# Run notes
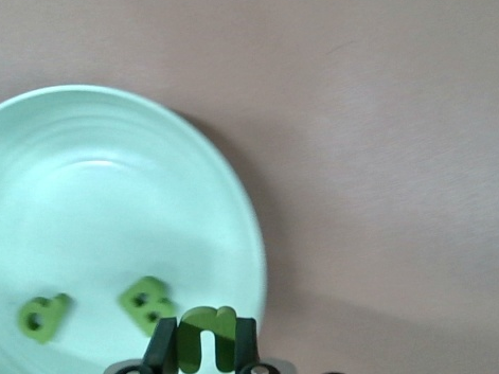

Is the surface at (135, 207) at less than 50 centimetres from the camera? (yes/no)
yes
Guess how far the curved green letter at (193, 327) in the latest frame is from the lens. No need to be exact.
15 centimetres
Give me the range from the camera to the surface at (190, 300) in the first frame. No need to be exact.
23 centimetres
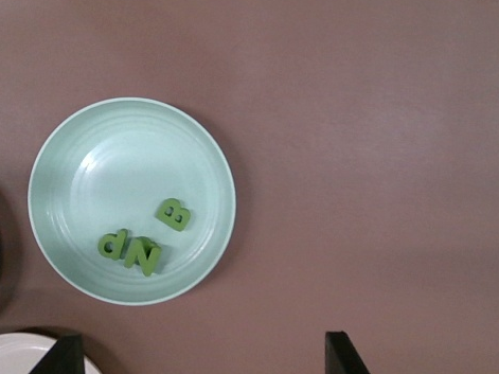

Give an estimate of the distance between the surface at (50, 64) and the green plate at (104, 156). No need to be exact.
11 centimetres
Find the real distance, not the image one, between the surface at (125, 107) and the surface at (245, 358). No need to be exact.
28 centimetres
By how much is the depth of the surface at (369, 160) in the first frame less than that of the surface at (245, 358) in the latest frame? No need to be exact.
20 centimetres
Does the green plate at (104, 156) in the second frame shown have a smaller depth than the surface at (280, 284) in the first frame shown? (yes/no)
no
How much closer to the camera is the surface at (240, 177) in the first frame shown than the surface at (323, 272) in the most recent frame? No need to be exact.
19 centimetres
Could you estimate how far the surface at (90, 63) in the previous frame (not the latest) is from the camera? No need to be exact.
23 centimetres
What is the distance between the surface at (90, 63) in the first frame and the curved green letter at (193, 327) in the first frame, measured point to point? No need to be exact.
17 centimetres
